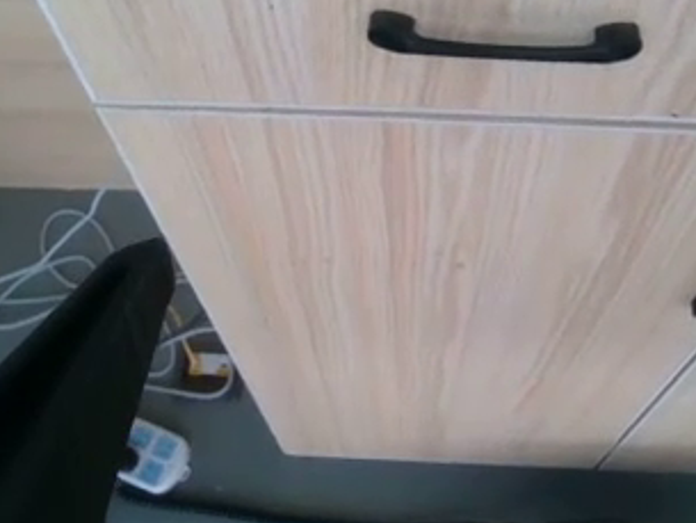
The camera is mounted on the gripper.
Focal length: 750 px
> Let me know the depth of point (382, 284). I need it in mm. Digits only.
589
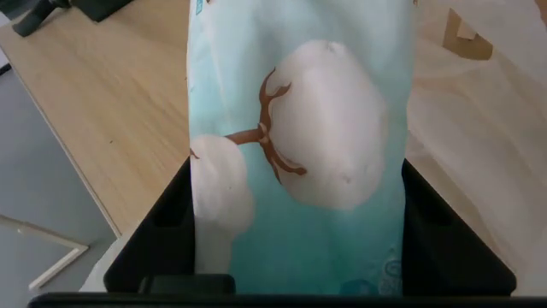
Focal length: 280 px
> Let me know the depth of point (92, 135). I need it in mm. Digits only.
396
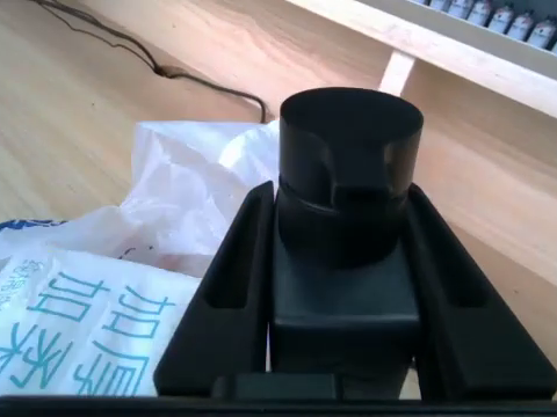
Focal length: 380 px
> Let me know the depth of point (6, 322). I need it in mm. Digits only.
157
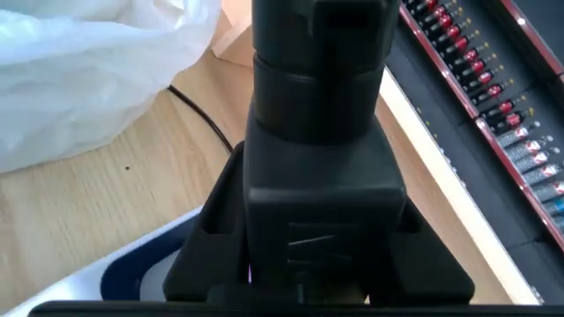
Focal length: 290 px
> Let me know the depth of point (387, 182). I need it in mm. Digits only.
65
